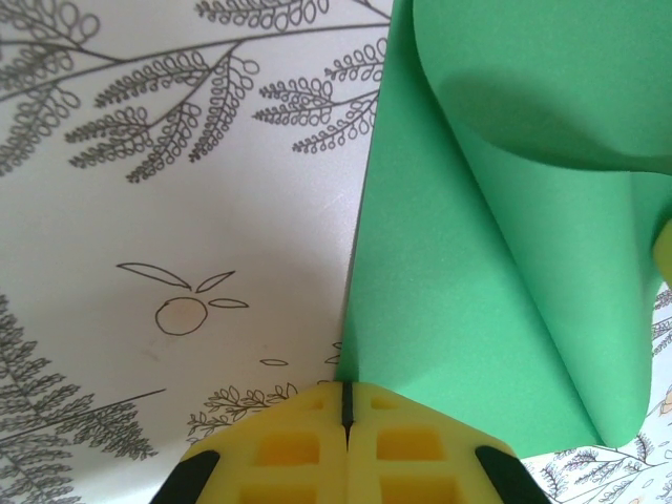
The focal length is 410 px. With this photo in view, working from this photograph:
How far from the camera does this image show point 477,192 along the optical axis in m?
0.084

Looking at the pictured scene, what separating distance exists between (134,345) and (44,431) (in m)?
0.022

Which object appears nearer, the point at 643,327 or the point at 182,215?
the point at 182,215

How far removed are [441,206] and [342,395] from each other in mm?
43

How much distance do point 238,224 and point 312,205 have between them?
13mm

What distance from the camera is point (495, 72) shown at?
0.232ft

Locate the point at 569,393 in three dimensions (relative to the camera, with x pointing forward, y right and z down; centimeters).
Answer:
(12.6, 7.1, 4.4)

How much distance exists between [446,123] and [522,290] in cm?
4.8

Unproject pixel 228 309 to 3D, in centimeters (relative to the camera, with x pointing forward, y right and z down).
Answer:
(7.5, -2.0, 1.0)

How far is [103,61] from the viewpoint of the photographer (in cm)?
5.4

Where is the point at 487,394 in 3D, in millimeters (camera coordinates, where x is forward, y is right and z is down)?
(111, 41, 39)

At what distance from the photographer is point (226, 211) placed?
0.068 meters

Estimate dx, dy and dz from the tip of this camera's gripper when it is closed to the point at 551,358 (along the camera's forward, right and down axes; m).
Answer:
(0.022, 0.058, -0.004)

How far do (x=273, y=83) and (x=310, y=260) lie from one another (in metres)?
0.032

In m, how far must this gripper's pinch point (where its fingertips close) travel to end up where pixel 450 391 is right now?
0.029

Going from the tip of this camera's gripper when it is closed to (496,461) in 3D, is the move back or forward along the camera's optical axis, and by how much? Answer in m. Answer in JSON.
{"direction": "back", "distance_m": 0.035}

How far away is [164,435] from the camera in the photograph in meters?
0.081

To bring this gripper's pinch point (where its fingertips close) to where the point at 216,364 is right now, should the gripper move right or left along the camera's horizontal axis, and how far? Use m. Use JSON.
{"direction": "left", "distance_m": 0.026}

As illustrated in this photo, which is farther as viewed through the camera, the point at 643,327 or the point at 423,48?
the point at 643,327

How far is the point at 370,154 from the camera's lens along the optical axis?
0.073m

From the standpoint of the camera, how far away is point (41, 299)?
0.207 feet

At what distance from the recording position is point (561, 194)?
73mm

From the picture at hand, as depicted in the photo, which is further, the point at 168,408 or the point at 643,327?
the point at 643,327

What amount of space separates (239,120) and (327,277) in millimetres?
33

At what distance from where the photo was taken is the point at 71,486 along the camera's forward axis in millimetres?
78
